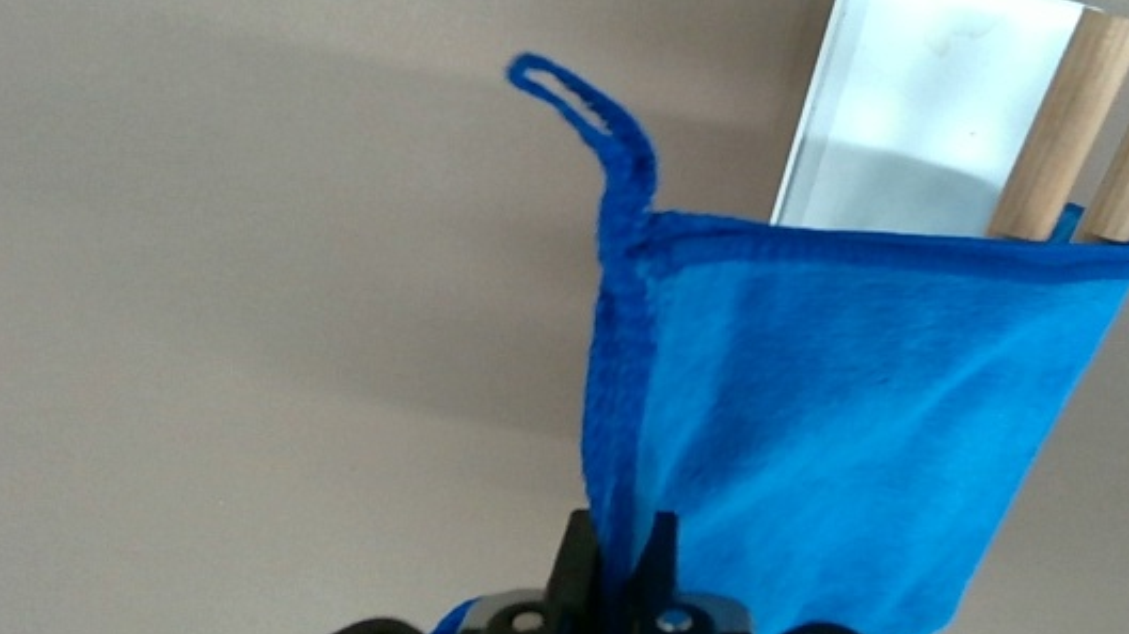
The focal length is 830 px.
Carrying the dowels to the towel at x=839, y=421 means a horizontal move to the left in the frame.
For the dowels versus the towel at x=839, y=421 in the camera frame, the vertical direction is up.
